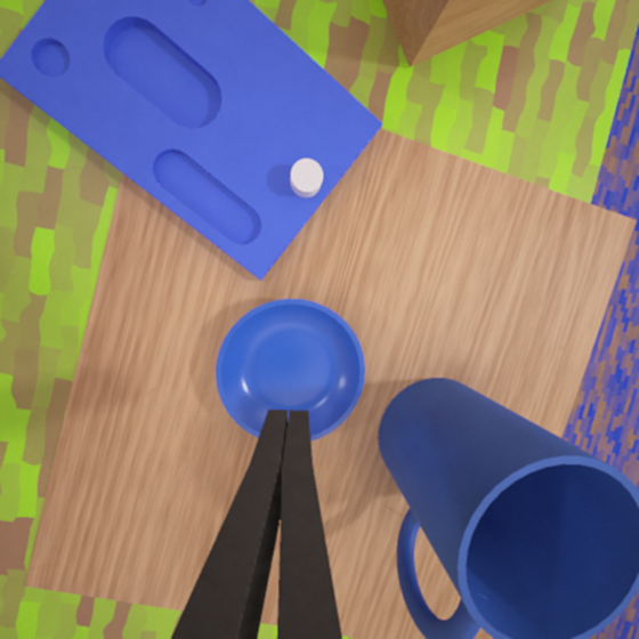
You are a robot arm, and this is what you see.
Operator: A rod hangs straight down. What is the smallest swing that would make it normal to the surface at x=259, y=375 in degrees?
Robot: 0°
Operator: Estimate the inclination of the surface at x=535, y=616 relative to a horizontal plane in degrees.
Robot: 90°
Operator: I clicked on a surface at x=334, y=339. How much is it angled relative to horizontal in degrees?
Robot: 37°
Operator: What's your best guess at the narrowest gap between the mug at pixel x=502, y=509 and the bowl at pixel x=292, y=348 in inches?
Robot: 1 inch
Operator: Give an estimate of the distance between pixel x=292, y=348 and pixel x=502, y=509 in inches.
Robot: 6 inches
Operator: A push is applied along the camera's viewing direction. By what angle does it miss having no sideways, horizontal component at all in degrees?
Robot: 8°
